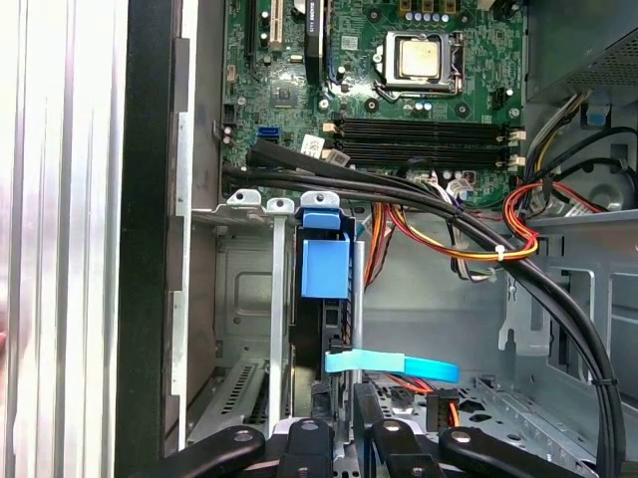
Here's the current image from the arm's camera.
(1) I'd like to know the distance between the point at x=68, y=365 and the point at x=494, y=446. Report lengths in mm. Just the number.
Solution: 350
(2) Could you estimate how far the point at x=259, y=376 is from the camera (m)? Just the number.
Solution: 0.287
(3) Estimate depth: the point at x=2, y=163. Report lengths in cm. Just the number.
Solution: 32.6
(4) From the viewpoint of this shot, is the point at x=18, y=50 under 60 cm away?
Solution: Yes.
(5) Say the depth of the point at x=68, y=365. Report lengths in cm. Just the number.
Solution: 33.1
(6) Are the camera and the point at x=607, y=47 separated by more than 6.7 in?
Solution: Yes.
